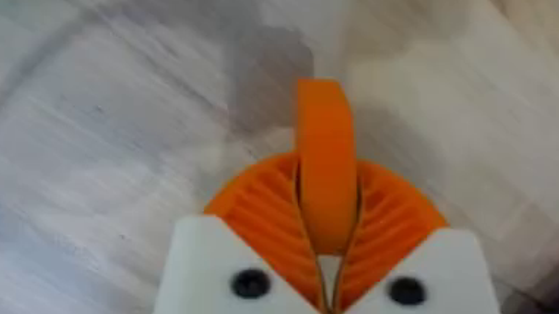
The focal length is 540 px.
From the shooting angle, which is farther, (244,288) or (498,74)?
(498,74)

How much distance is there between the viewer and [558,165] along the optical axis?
12.29 inches

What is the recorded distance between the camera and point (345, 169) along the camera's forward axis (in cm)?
18.1

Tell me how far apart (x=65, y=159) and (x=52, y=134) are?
13 millimetres

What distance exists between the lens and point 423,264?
144mm

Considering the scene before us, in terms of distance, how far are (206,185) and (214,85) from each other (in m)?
0.05

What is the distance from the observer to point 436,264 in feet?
0.47

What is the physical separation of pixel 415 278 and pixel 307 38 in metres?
0.16

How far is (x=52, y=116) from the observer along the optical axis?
258 millimetres

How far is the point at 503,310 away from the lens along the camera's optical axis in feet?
1.10

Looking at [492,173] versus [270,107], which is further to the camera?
[492,173]

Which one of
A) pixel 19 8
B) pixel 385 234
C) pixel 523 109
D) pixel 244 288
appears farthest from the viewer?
pixel 523 109

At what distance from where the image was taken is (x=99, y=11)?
0.25 metres

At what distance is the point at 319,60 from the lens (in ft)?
0.89

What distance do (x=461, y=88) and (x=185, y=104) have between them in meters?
0.15

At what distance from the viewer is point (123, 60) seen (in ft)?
0.84

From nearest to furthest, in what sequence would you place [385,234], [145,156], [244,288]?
[244,288], [385,234], [145,156]

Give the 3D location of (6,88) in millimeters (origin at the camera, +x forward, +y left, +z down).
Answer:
(251, 123, -31)

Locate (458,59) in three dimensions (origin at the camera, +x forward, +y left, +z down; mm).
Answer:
(282, -96, -52)

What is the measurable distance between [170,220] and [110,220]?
2.9cm

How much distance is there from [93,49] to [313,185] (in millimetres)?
134

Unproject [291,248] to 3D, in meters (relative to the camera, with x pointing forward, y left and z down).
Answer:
(0.160, -0.004, 0.027)

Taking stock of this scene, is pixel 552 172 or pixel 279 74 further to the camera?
pixel 552 172
